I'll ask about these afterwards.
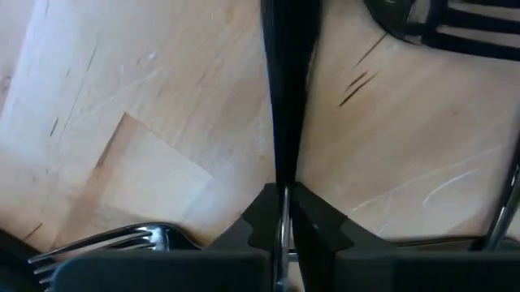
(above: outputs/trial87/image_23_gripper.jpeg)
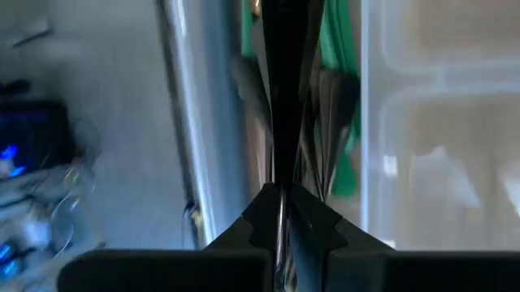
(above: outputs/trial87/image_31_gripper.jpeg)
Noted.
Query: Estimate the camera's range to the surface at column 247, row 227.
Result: About 69 mm.
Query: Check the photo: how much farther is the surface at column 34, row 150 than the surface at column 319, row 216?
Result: About 1657 mm.
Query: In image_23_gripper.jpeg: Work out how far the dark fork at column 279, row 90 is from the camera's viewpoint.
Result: About 84 mm.
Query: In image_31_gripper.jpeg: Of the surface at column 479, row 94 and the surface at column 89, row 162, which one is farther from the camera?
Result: The surface at column 89, row 162.
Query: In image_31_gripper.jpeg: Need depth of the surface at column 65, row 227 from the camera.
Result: About 2323 mm.
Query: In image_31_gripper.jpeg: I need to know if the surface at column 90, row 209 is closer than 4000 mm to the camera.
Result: Yep.
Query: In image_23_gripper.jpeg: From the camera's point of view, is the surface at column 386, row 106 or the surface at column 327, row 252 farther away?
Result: The surface at column 386, row 106.
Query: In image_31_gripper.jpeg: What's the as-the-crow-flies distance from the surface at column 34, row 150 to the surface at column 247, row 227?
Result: About 2251 mm.
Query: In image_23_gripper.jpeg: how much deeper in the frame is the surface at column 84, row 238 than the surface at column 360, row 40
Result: About 51 mm.
